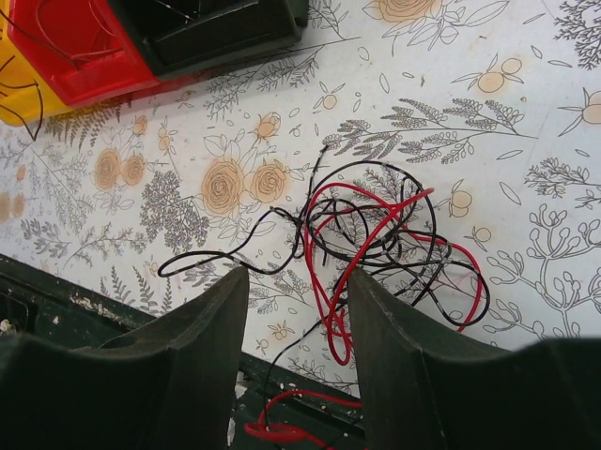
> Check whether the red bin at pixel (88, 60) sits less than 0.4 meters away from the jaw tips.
Yes
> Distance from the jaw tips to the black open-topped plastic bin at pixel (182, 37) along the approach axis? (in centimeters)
The black open-topped plastic bin at pixel (182, 37) is 16.7 centimeters ahead.
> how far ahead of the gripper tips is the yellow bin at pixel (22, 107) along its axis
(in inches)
9.3 inches from the fingertips.
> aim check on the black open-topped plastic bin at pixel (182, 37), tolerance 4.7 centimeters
No
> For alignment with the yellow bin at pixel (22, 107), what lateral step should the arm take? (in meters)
I'd say 0.271 meters to the left.
